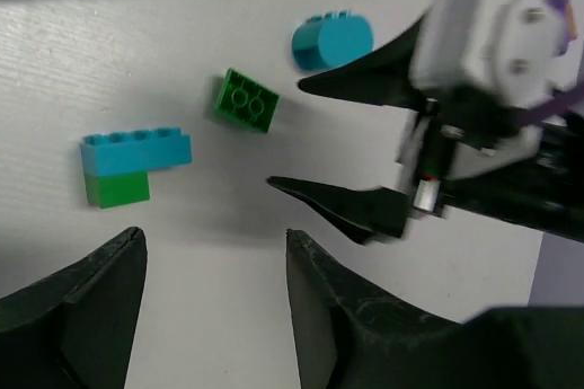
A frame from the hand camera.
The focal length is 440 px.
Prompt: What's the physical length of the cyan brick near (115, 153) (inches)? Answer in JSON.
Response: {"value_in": 2.7}

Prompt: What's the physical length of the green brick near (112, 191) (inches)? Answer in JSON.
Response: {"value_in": 1.5}

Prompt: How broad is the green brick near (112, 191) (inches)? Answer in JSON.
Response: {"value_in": 0.7}

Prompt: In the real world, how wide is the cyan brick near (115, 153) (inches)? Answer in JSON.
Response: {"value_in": 0.9}

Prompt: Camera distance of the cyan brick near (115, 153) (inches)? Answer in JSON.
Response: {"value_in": 10.4}

